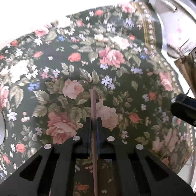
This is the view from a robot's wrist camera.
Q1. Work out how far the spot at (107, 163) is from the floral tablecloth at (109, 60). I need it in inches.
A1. 7.4

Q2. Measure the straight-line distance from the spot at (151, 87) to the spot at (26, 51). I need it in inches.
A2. 11.8

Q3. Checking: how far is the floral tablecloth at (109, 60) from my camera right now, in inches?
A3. 6.9

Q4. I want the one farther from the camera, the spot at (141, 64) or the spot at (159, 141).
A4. spot at (141, 64)

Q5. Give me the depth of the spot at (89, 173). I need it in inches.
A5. 4.3

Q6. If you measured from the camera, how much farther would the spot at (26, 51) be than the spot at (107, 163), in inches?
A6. 1.4

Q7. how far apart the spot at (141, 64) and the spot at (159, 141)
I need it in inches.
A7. 6.7

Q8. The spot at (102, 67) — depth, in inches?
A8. 6.5

